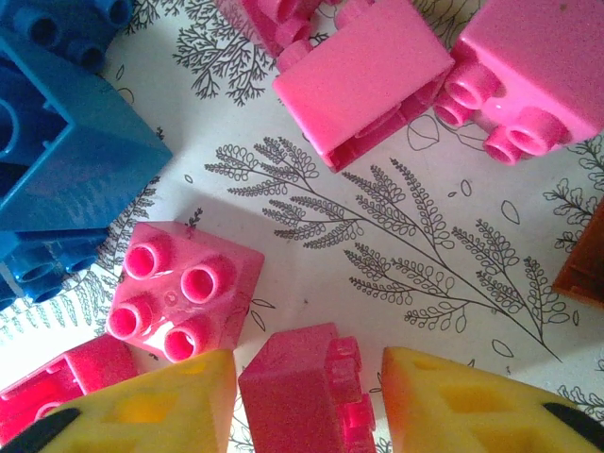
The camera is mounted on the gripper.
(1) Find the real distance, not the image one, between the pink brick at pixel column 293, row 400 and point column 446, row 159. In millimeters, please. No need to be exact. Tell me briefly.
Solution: 72mm
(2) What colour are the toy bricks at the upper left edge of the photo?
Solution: Blue
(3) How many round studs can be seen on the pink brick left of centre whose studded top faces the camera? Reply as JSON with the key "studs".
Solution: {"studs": 4}
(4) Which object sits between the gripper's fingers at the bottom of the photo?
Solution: A pink toy brick with studs is between the fingers.
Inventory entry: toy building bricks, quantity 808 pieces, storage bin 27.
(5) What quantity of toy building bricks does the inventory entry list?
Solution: The entry lists 808 pieces.
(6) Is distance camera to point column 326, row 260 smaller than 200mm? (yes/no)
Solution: yes
